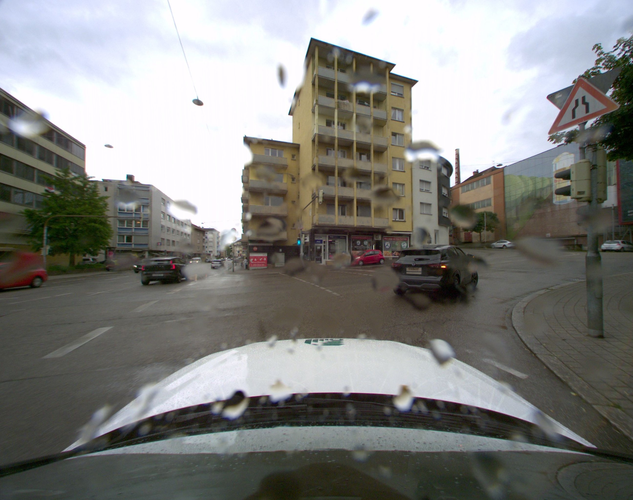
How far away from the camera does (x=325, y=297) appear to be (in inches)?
299

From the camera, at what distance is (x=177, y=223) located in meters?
62.6

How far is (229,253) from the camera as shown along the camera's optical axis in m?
25.8

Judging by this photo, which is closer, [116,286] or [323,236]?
[116,286]

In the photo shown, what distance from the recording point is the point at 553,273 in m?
11.1

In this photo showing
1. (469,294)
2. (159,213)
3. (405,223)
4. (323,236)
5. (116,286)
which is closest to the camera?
(469,294)

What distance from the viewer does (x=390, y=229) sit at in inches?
1069

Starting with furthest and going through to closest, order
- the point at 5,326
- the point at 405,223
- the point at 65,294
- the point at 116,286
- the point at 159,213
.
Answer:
the point at 159,213
the point at 405,223
the point at 116,286
the point at 65,294
the point at 5,326

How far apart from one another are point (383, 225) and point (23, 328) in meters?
24.6

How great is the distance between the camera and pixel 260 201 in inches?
1129

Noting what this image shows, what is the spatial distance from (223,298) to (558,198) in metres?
57.7

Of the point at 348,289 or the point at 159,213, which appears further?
the point at 159,213

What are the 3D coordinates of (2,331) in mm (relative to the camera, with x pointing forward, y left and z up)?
(4798, 6451, -1660)

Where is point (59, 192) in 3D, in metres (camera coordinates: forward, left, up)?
(28.49, 31.45, 6.62)

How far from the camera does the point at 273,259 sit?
2900cm

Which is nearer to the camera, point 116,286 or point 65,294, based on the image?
point 65,294

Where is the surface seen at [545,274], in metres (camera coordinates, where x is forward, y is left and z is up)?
(10.91, -10.36, -1.15)

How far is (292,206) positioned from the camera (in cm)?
2990

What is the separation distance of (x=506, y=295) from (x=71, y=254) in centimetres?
4181

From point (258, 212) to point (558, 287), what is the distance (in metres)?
25.3

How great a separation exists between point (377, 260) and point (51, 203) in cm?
3738

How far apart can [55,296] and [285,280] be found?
9.29 m

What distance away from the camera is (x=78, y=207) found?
2959cm
